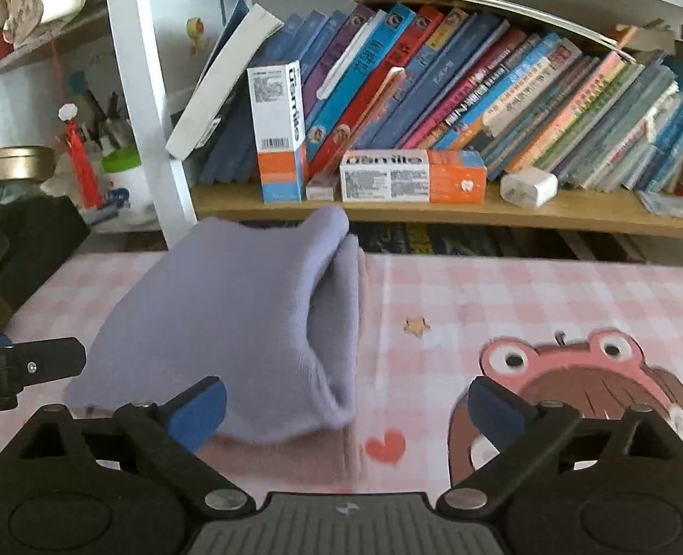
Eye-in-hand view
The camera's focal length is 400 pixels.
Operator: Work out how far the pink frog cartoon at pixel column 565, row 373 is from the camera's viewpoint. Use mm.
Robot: 252 millimeters
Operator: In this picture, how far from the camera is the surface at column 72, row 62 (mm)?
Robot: 599 millimeters
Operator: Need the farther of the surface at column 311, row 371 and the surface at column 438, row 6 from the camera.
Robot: the surface at column 438, row 6
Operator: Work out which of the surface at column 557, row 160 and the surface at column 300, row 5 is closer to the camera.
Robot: the surface at column 557, row 160
